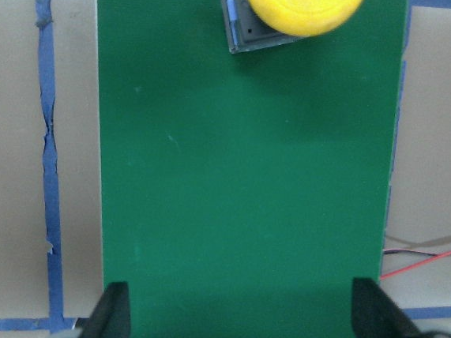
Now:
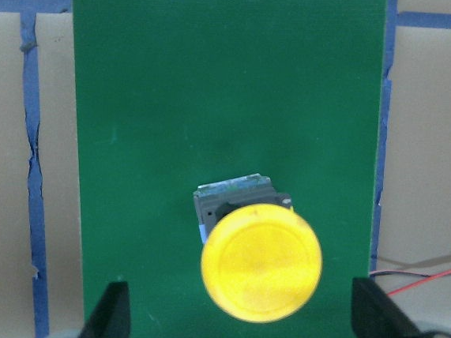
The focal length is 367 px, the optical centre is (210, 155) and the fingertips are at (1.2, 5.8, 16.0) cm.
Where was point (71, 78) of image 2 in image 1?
[88, 54]
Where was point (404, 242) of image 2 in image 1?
[413, 222]
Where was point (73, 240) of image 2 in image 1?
[88, 216]
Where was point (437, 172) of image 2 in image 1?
[448, 154]
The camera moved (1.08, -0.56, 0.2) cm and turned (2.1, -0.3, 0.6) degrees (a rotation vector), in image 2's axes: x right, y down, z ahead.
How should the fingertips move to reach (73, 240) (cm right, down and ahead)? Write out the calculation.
Same point in image 1: (88, 216)
Lens distortion: small
Without the rotation = (88, 216) rotated by (-2.1, 0.3, -0.6) degrees = (90, 231)
Disparity in x = 90 - 73 = 17 px
Pixels from centre = 90 - 210 = -120 px
Depth = (focal length · move right - pixels from centre · move ahead) / disparity = (367 · 1.08 - (-120) · 0.2) / 17 = (396.36 - (-24)) / 17 = 420.36 / 17 = 24.7 cm
Right of the camera = (x - centre x) · depth / focal length = (73 - 210) · 24.7 / 367 = -9.2 cm
Down from the camera = (y - centre y) · depth / focal length = (240 - 155) · 24.7 / 367 = 5.7 cm
Offset = (right, down, depth) - fingertips = (-9.2, 5.7, 24.7) - (1.2, 5.8, 16.0) = (-10.4, -0.1, 8.7) cm
If I closed now, would that point be between the fingertips? no
